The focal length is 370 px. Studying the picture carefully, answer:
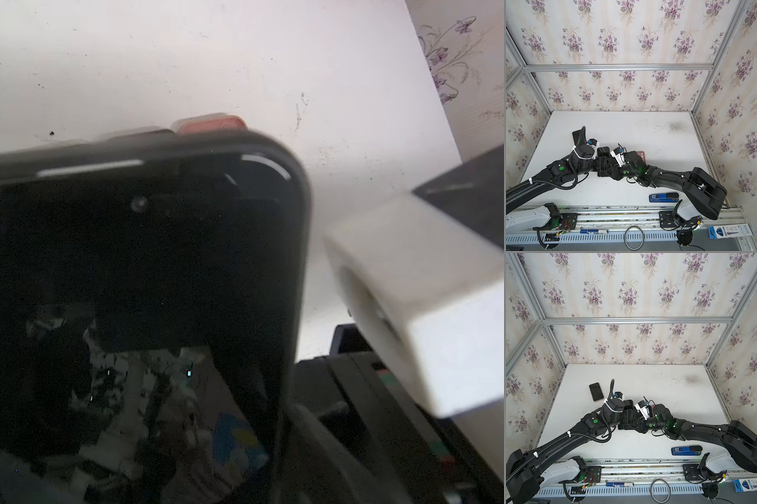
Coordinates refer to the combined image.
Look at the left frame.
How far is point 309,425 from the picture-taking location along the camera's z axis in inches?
3.63

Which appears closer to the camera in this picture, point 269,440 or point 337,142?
point 269,440

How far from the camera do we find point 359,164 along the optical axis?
18.59 inches

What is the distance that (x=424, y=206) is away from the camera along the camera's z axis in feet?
0.351

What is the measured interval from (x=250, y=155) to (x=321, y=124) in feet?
1.301

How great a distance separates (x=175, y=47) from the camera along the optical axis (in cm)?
32.9

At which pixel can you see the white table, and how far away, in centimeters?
(15, 36), 23.0 centimeters

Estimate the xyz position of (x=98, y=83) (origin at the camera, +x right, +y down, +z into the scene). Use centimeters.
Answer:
(-12.1, -12.7, 27.1)

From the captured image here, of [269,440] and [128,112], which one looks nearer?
[269,440]

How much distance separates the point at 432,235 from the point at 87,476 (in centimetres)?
9.8

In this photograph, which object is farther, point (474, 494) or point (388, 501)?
point (474, 494)

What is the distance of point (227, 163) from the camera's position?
0.069 meters

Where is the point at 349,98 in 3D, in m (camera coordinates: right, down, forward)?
(0.108, -0.172, 0.485)

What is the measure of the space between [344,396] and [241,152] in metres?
0.113

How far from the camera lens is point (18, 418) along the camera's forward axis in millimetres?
77

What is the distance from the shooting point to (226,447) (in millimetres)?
93

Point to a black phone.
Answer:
[117,293]

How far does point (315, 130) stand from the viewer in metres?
0.434

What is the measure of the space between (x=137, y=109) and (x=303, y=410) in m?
0.265
